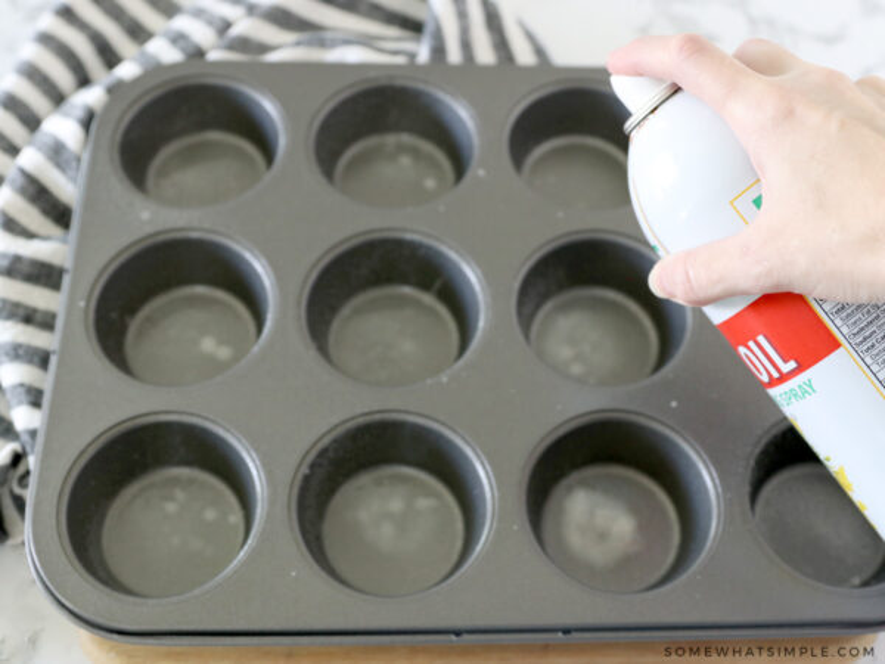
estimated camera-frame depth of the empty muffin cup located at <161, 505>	62.7 cm
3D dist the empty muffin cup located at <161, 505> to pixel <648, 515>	17.2 cm
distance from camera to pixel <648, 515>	63.1 cm
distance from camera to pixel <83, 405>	60.2 cm
